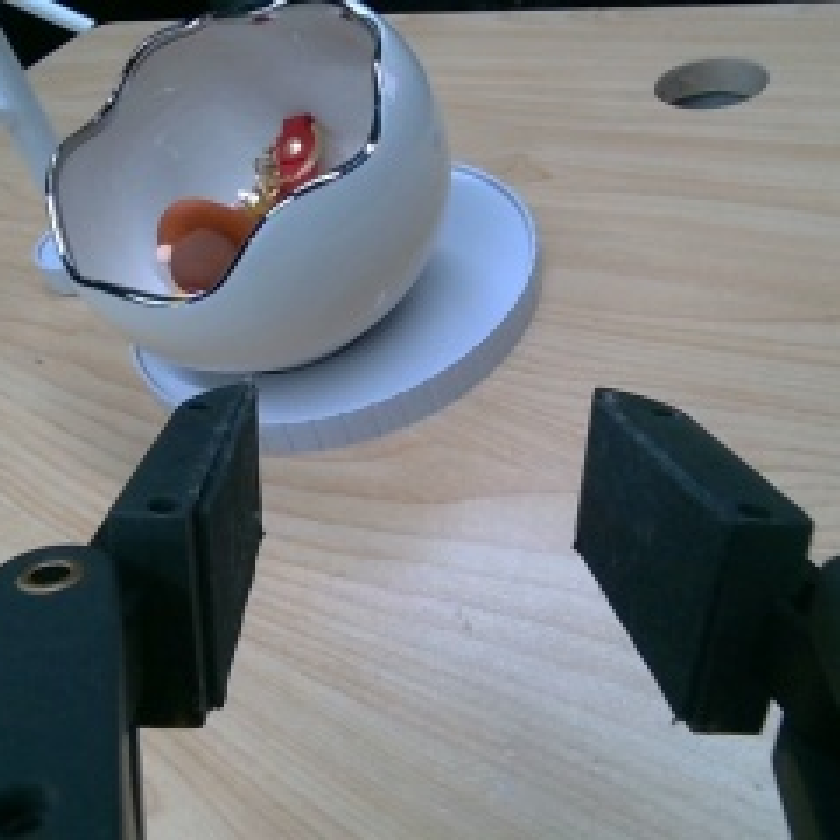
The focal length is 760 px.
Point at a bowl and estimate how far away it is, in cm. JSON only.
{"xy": [264, 127], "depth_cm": 30.4}
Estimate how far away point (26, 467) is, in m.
0.294
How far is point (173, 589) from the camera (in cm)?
7.5
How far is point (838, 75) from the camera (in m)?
0.335
